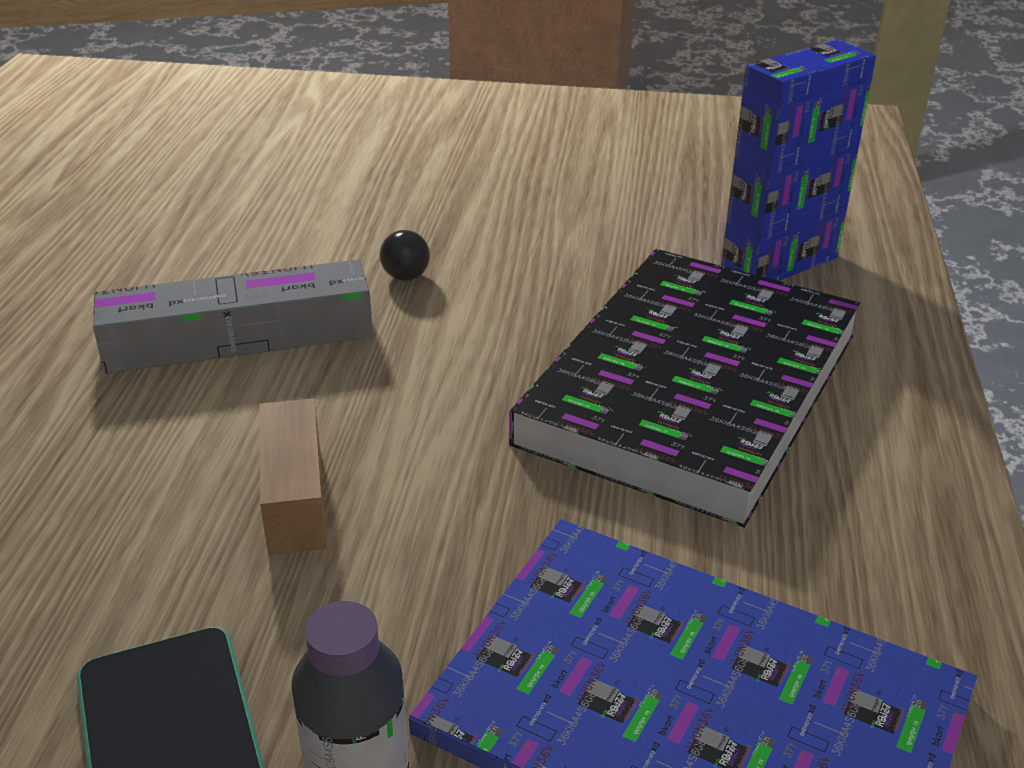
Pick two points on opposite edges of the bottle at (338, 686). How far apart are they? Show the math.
Real size ≈ 4.6 cm
Edges: (292, 690), (402, 682)
Apparent size = sqrt((402 - 292)^2 + (690 - 682)^2) = 110 px
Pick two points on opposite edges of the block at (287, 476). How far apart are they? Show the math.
Real size ≈ 3.4 cm
Edges: (260, 478), (321, 474)
Apparent size = sqrt((321 - 260)^2 + (478 - 474)^2) = 61 px
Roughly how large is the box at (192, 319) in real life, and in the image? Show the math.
Real size ≈ 18.6 cm
Edges: (94, 333), (369, 296)
Apparent size = sqrt((369 - 94)^2 + (333 - 296)^2) = 277 px
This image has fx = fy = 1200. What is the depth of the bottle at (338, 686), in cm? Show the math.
Depth = focal length * real size / apparent size = 1200 * 4.6 / 110 = 50.2 cm
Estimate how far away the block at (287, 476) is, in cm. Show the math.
Depth = focal length * real size / apparent size = 1200 * 3.4 / 61 = 66.9 cm
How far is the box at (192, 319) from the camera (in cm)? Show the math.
Depth = focal length * real size / apparent size = 1200 * 18.6 / 277 = 80.6 cm
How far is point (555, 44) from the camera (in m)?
2.33
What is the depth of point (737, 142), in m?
0.88
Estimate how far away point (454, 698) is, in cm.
58.6
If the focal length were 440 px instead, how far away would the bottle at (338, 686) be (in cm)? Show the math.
Depth = focal length * real size / apparent size = 440 * 4.6 / 110 = 18.4 cm
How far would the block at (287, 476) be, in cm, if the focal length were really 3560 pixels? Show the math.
Depth = focal length * real size / apparent size = 3560 * 3.4 / 61 = 198.4 cm
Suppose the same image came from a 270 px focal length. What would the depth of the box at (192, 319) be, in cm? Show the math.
Depth = focal length * real size / apparent size = 270 * 18.6 / 277 = 18.1 cm
